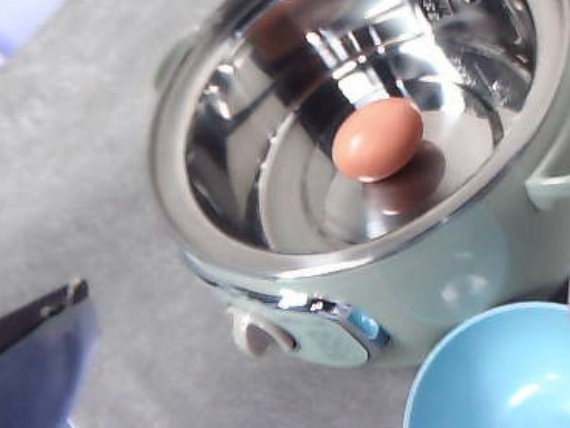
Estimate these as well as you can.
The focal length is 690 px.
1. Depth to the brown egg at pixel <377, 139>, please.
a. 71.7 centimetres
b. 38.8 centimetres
b
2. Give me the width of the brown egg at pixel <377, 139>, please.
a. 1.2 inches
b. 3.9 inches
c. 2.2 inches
c
